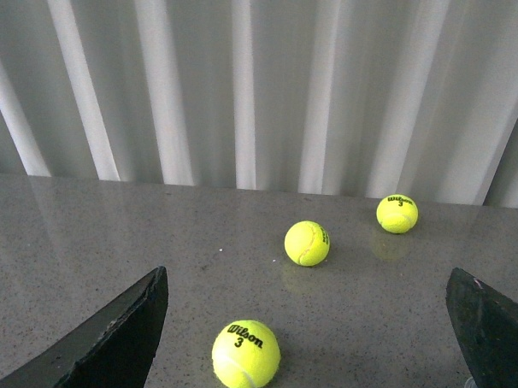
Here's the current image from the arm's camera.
Input: Am I, at my fingertips, closer than 10 cm to the tennis ball near (245,349)? Write 1 for yes and 0 for no.
Output: 0
